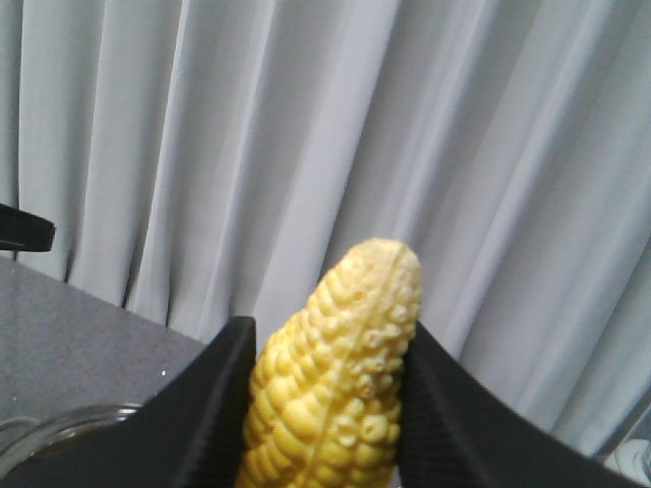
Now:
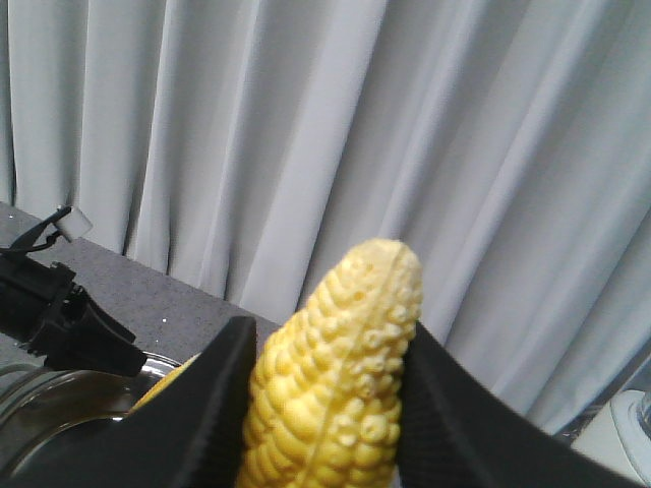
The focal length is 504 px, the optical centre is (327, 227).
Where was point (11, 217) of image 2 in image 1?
[13, 271]
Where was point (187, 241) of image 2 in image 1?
[188, 292]
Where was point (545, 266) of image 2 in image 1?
[543, 314]
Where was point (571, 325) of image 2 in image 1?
[572, 373]
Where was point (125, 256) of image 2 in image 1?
[125, 309]
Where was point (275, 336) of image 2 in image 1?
moved
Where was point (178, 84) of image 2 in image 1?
[182, 141]
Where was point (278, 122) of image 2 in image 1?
[278, 175]
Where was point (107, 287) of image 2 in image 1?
[106, 339]
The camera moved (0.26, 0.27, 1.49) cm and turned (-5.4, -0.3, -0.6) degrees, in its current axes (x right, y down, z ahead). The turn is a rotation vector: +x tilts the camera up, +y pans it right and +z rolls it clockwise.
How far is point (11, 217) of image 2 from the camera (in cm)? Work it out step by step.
Same point in image 1: (13, 271)
Lens distortion: small
With the camera's turn undone = (13, 271) rotated by (5.4, 0.3, 0.6) degrees = (18, 220)
Disparity in x = 18 - 11 = 7 px, too small to triangulate
Estimated depth ≈ 95.4 cm
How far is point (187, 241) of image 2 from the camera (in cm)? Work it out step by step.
Same point in image 1: (188, 292)
Lens distortion: small
With the camera's turn undone = (188, 292) rotated by (5.4, 0.3, 0.6) degrees = (191, 243)
Disparity in x = 191 - 187 = 4 px, too small to triangulate
Estimated depth ≈ 90.6 cm
